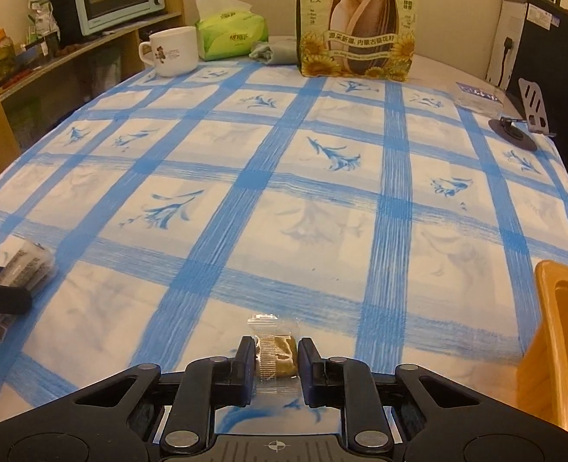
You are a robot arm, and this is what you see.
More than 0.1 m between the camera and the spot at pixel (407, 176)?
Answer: yes
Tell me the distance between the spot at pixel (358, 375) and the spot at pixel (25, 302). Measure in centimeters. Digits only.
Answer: 22.4
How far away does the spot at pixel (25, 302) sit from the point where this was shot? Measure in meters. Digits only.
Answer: 0.172
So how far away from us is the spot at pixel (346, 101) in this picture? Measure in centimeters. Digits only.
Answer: 41.1
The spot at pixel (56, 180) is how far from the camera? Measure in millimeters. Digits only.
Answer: 300
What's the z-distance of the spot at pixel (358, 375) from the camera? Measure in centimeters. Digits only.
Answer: 8.0
